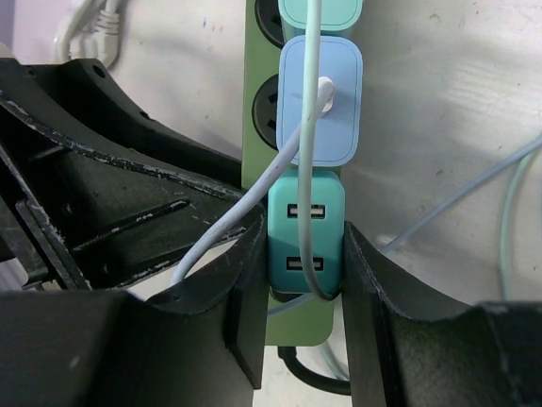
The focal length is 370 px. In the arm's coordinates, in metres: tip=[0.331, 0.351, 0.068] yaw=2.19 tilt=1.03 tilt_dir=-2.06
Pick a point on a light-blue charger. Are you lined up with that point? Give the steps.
Light-blue charger: pixel (336, 142)
Spot straight below the gripper: (368, 220)
Gap right in the picture ≈ 0.022 m (as if seen from straight overhead; perspective puts the point's pixel left of the landing spot)
Gap up in the picture ≈ 0.033 m
Picture right, in the arm's axes = (cos(yaw), sin(yaw)) = (cos(2.19), sin(2.19)) = (-0.580, 0.814)
Picture up, in the arm's axes = (-sin(yaw), cos(yaw)) = (-0.814, -0.580)
Move = gap right × picture right + gap up × picture up = 0.022 × (-0.580, 0.814) + 0.033 × (-0.814, -0.580) = (-0.040, -0.001) m
Goal = tip + move = (0.331, 0.351) + (-0.040, -0.001) = (0.291, 0.350) m
Distance to move = √((-0.040)² + (-0.001)²) = 0.040 m
Lined up (within 0.02 m)? 0.040 ≥ 0.02, so no
